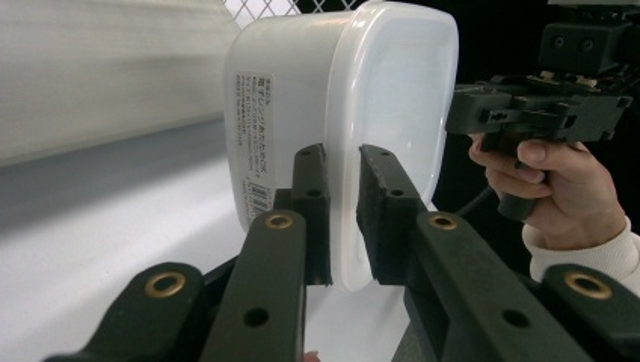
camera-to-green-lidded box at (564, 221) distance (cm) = not in view
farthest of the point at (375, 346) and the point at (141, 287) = point at (375, 346)
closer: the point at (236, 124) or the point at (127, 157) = point at (236, 124)
